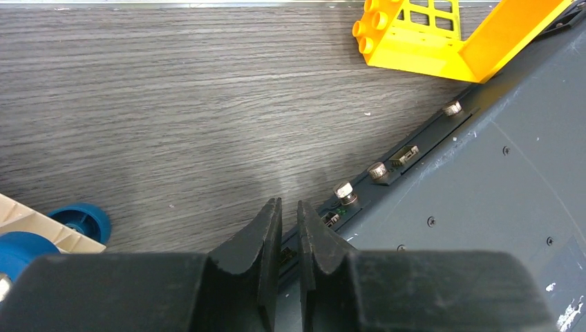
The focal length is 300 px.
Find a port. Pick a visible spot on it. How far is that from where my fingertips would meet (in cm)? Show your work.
Where the fingertips would meet: pixel (288, 203), depth ≈ 14.9 cm
Port: pixel (405, 153), depth ≈ 16.8 cm
Forward = object depth − fingertip depth = 16.8 − 14.9 = 1.9 cm
Right of the fingertips ≈ 6.6 cm
Down from the fingertips ≈ -2.6 cm
Straight-line distance = √(forward² + right² + down²) = √(1.9² + 6.6² + (-2.6)²) = 7.3 cm
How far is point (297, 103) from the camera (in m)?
0.179
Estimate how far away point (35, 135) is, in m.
0.140
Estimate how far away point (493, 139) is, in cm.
17.0
